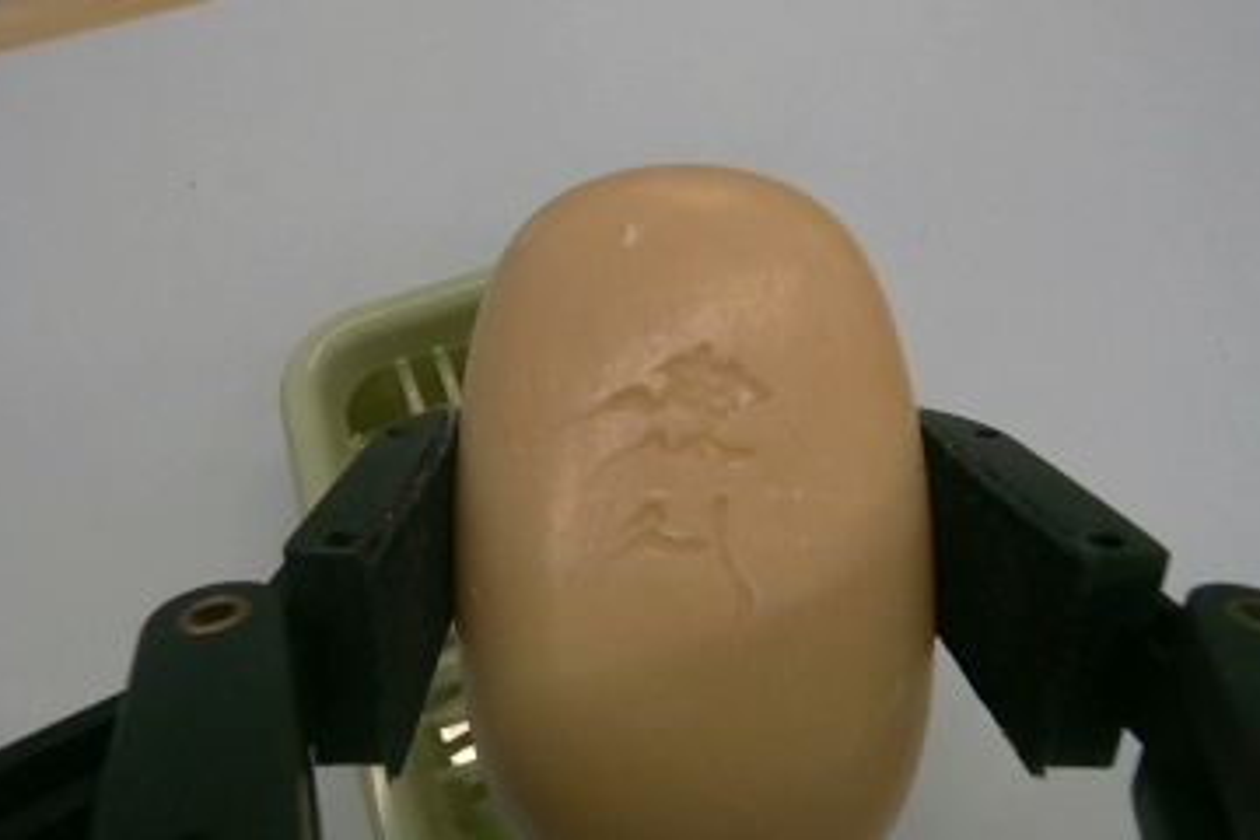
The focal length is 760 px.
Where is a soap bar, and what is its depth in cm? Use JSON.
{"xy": [691, 547], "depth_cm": 7.6}
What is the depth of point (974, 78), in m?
0.25
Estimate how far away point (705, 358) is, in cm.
8.0
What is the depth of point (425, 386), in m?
0.17
